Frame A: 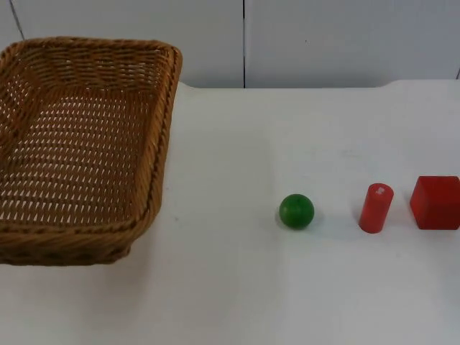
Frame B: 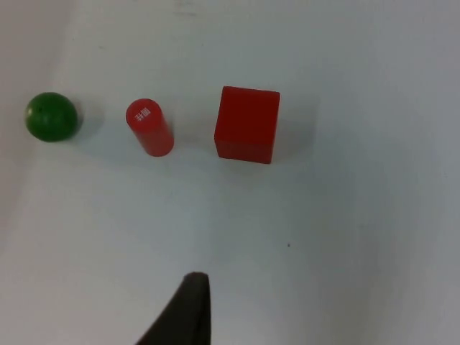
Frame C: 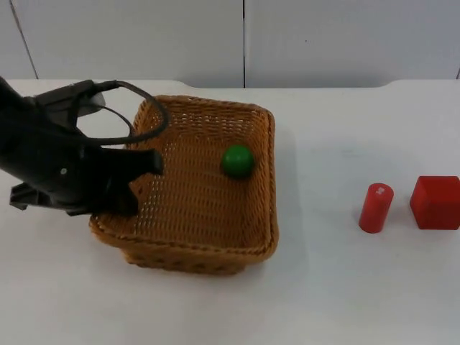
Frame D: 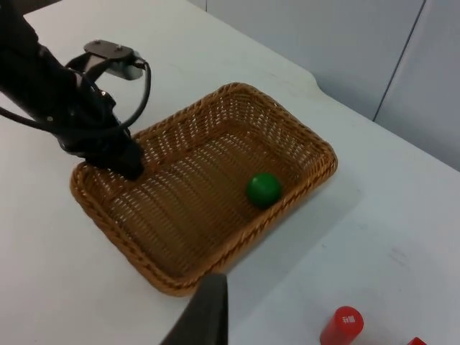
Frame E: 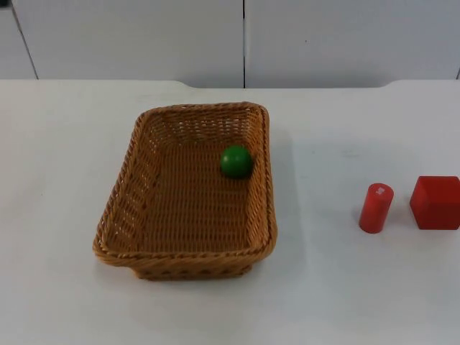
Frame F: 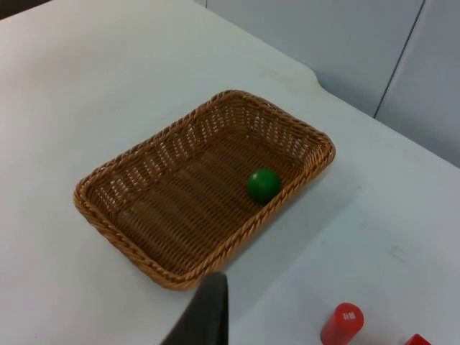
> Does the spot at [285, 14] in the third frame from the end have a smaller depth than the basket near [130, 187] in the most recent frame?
no
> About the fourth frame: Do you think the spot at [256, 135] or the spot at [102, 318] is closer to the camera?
spot at [102, 318]
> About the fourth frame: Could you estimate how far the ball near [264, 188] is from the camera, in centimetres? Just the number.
54.6
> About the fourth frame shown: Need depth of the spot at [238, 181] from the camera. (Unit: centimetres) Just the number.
60.1
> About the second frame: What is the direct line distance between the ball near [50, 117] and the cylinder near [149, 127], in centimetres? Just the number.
9.7
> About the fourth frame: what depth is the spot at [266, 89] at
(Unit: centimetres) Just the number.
75.6
